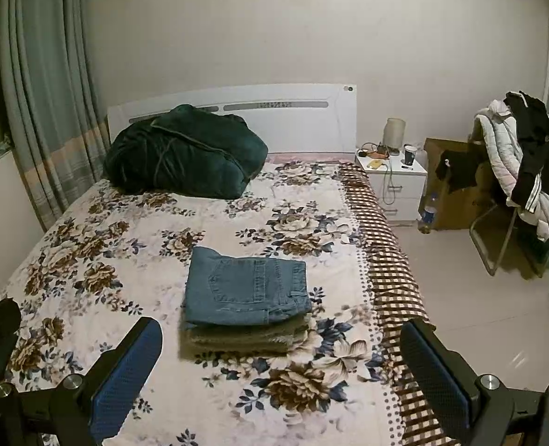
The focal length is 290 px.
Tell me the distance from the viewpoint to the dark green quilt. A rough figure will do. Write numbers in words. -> one hundred twenty centimetres
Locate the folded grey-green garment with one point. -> (242, 338)
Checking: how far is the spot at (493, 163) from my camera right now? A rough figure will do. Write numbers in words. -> one hundred fifteen centimetres
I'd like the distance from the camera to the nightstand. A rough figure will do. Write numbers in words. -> one hundred forty-seven centimetres
